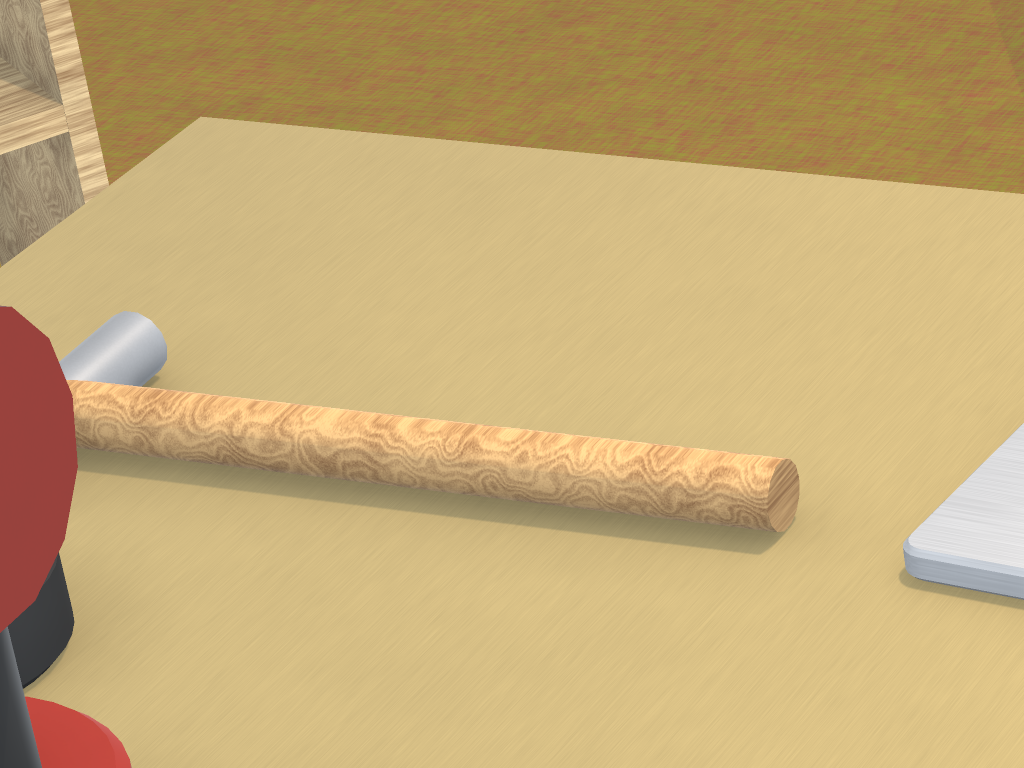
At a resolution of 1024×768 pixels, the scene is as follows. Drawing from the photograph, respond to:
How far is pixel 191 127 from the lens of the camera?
1788 mm

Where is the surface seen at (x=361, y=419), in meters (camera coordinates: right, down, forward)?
(-0.053, 0.012, 1.463)

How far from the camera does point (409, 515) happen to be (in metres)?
1.449

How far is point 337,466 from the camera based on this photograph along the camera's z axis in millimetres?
1465

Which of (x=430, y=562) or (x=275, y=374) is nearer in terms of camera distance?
(x=430, y=562)

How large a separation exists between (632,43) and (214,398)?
2442mm

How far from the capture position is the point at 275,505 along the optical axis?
147.1cm

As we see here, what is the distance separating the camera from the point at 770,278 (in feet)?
5.152

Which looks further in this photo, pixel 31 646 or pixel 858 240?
pixel 858 240

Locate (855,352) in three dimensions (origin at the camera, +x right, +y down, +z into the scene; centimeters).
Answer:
(12.4, -1.1, 150.6)

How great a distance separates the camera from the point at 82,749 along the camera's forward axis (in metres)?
1.273

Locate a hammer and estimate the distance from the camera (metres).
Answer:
(409, 445), 1.448 metres

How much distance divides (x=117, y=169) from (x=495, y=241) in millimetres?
2226

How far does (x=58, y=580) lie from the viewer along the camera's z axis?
1393 mm

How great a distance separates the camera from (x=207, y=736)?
1338 millimetres

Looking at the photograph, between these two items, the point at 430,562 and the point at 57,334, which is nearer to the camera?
the point at 430,562

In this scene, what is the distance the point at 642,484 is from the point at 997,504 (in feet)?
0.397

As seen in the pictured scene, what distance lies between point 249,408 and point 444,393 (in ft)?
0.267
